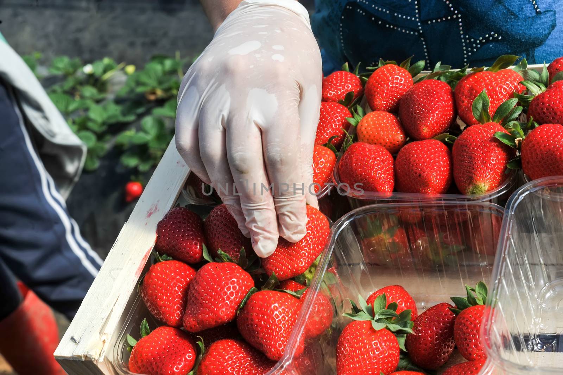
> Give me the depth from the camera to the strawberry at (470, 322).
I'd estimate 20.8 inches.
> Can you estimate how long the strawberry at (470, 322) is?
Roughly 1.9 inches at its longest.
